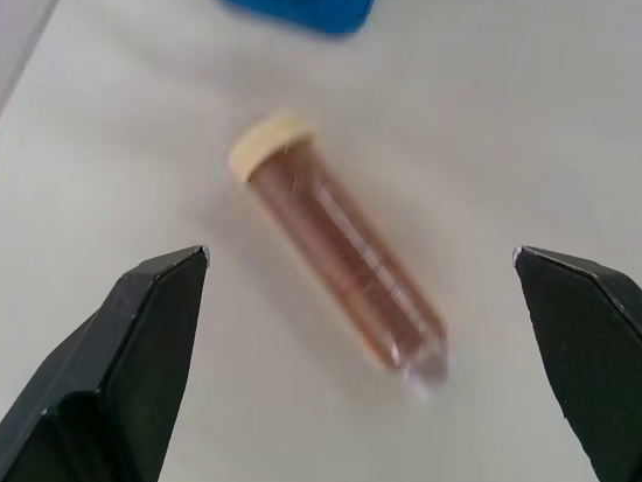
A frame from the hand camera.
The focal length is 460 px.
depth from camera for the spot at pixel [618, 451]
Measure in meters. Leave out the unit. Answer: 0.070
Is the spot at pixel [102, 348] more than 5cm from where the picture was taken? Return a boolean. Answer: true
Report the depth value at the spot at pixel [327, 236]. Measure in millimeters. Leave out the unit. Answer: 168
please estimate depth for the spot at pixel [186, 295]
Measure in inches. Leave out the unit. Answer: 3.5
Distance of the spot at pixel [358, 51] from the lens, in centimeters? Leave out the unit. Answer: 19.1
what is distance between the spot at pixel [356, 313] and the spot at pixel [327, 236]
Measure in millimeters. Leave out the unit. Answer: 30
